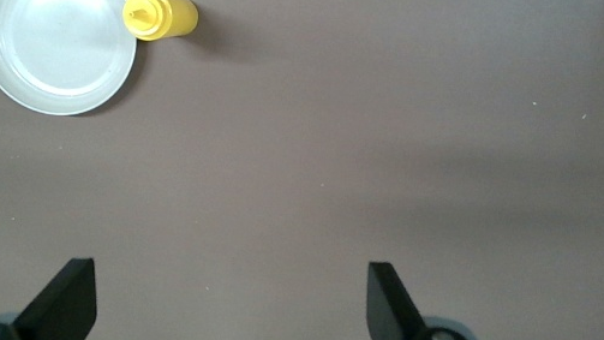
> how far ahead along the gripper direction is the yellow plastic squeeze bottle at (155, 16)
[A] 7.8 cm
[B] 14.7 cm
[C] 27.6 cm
C
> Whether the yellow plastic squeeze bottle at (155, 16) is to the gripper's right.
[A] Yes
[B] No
B
